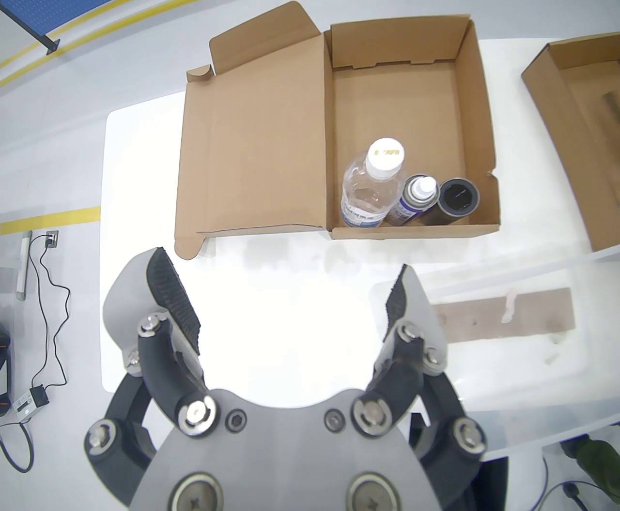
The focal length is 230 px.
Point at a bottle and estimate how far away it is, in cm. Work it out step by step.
Pixel: (373, 181)
Endpoints: (343, 179), (403, 185)
Size in pixels = √((403 - 343)² + (185 - 179)²) = 60 px
Real size ≈ 6.1 cm
Depth = focal length × real size / size in pixels = 230 × 6.1 / 60 = 23.4 cm
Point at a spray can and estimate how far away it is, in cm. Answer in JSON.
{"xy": [420, 194], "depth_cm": 25.7}
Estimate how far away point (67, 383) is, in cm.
131.1
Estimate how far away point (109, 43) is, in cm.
156.7
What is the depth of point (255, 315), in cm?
39.3
